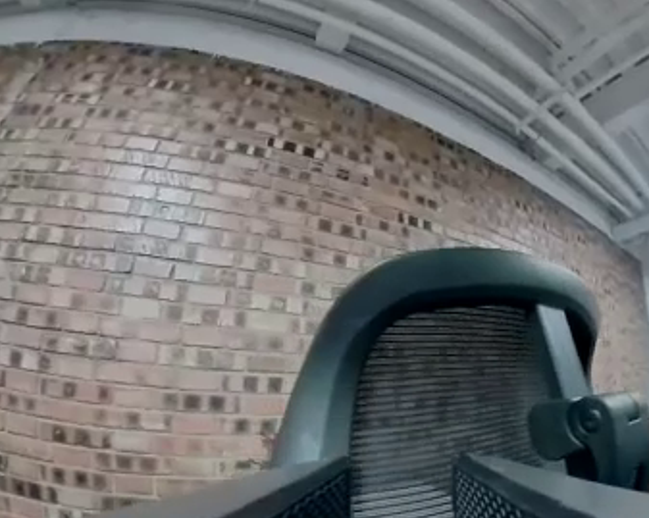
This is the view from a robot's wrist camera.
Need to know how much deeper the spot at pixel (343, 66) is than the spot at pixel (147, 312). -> 0.60 m
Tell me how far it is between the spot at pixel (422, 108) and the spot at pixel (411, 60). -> 0.28 m
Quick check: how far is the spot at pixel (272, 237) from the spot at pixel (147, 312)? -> 0.43 m
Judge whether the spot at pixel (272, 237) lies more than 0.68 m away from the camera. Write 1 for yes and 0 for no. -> 1
